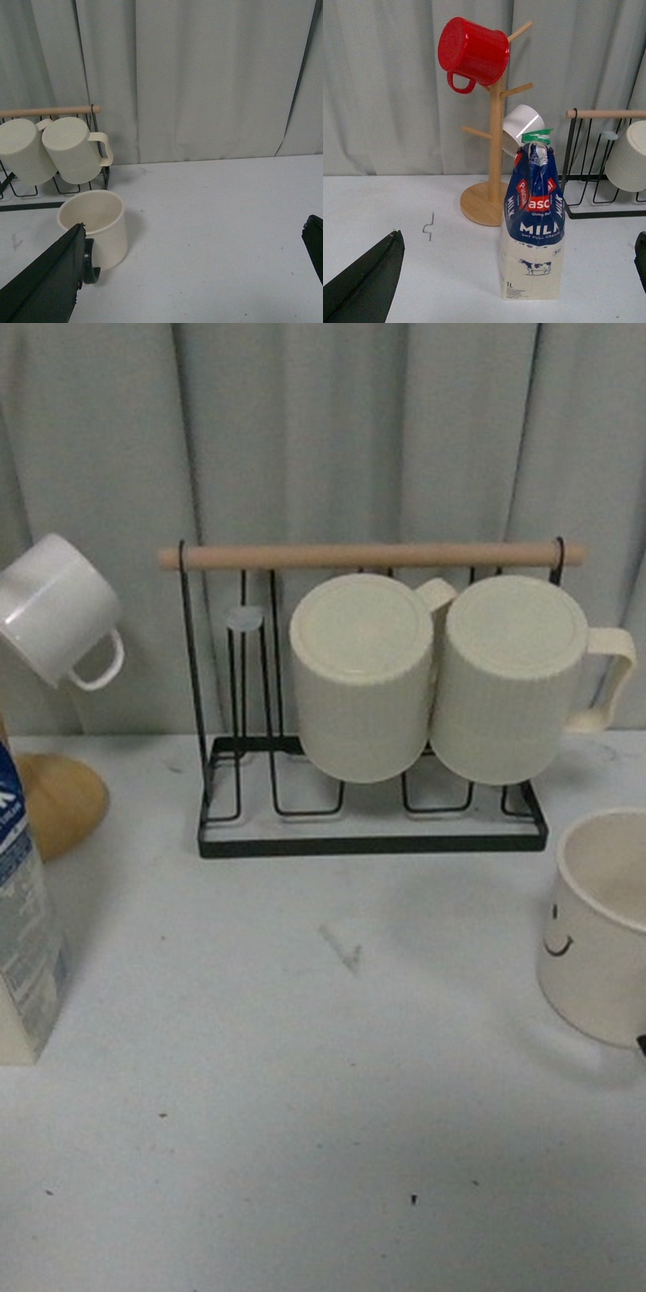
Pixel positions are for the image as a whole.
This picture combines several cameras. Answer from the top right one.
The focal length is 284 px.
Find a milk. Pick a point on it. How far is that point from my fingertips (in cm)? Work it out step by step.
Where the fingertips would meet: pixel (513, 234), depth ≈ 10.2 cm
Milk: pixel (535, 226), depth ≈ 28.0 cm
Forward = object depth - fingertip depth = 28.0 - 10.2 = 17.8 cm
Right of the fingertips ≈ 3.7 cm
Down from the fingertips ≈ 3.1 cm
Distance = √(forward² + right² + down²) = √(17.8² + 3.7² + 3.1²) = 18.4 cm
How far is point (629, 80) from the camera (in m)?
0.53
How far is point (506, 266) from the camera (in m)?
0.33
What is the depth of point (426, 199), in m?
0.55
